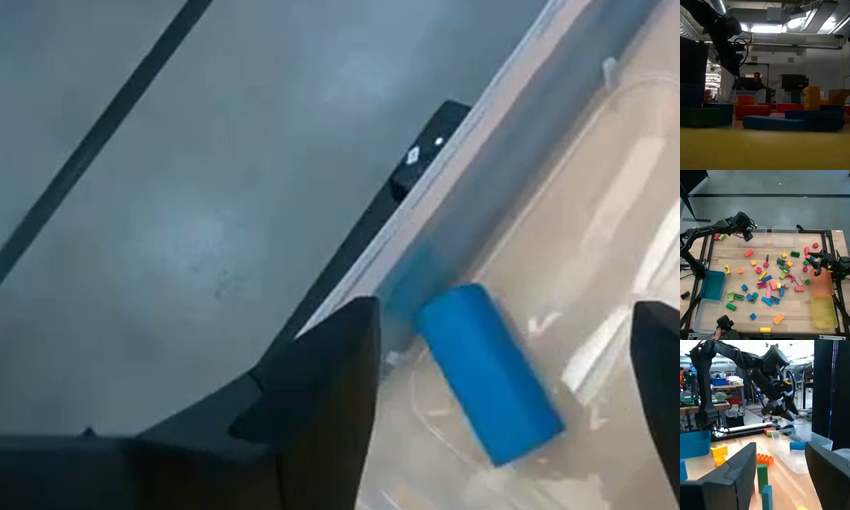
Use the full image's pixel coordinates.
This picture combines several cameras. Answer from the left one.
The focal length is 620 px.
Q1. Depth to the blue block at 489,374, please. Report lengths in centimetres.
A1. Somewhere near 21.7 cm.

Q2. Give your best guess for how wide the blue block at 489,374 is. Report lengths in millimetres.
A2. My estimate is 30 mm.

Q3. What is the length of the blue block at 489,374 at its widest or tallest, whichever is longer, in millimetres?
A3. I'd put the blue block at 489,374 at 63 mm.

